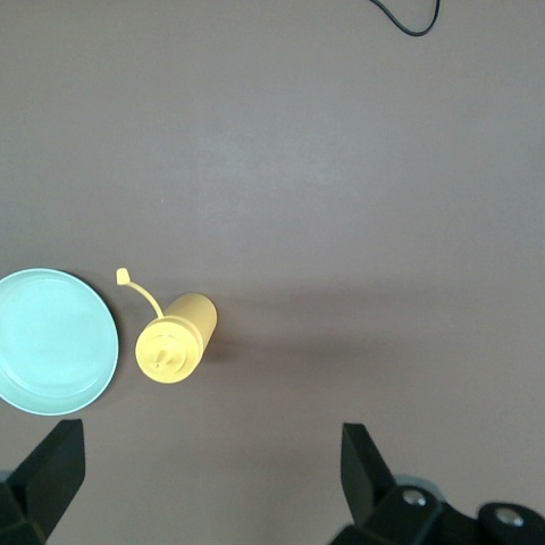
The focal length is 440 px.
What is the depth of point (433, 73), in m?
0.529
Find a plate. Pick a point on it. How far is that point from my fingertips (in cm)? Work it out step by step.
Where the fingertips would meet: at (216, 434), depth ≈ 16.4 cm
Plate: at (44, 340), depth ≈ 59.2 cm
Forward = object depth - fingertip depth = 59.2 - 16.4 = 42.8 cm
Right of the fingertips ≈ -26.1 cm
Down from the fingertips ≈ 2.9 cm
Total distance = √(forward² + right² + down²) = √(42.8² + (-26.1)² + 2.9²) = 50.2 cm
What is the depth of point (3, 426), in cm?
61.8
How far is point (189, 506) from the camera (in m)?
0.616
